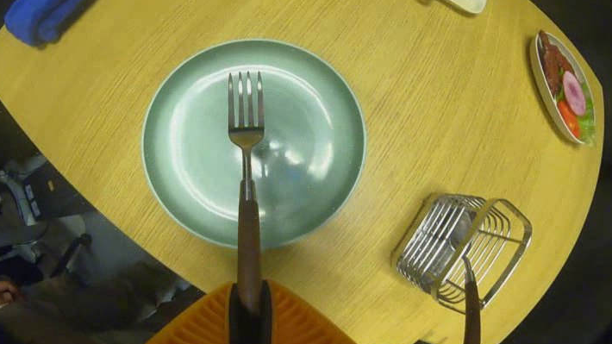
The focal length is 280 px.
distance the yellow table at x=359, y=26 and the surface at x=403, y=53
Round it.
~6 cm.
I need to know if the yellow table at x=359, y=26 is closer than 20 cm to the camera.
No.
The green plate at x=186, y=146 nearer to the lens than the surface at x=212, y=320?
No.
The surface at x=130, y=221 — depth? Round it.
~26 cm.
